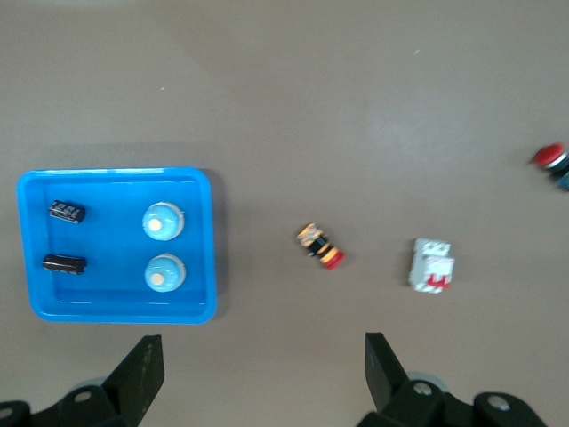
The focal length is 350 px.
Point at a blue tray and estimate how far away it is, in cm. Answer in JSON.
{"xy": [116, 174], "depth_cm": 55.1}
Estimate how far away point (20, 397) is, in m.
0.661
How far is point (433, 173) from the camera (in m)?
0.545
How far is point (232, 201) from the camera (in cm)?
57.6
